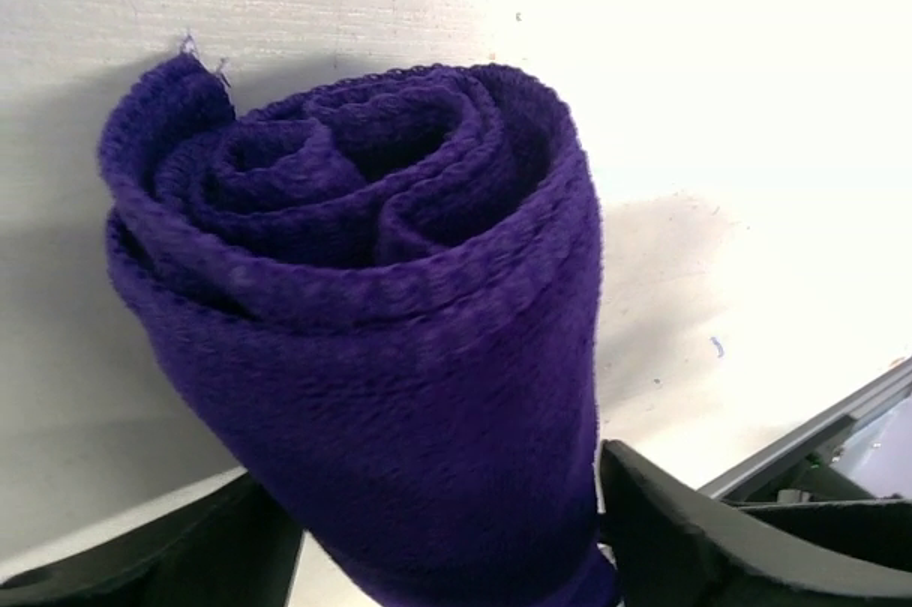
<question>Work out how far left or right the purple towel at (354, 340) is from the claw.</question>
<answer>0.3 inches to the left.</answer>
